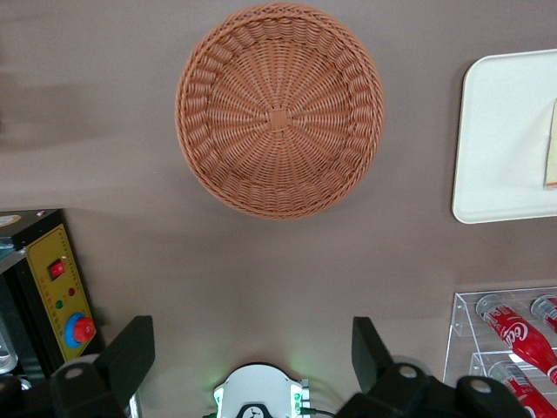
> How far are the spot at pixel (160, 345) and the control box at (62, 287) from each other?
About 223 mm
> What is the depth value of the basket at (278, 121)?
About 512 mm
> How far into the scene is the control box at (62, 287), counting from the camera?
About 560 mm
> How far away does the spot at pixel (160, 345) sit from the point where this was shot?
About 681 mm
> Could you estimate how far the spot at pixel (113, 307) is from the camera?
About 648 mm
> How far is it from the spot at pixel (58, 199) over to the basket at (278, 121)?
About 396 mm
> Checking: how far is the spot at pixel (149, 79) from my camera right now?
About 502 mm
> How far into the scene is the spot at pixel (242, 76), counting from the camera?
About 490 mm
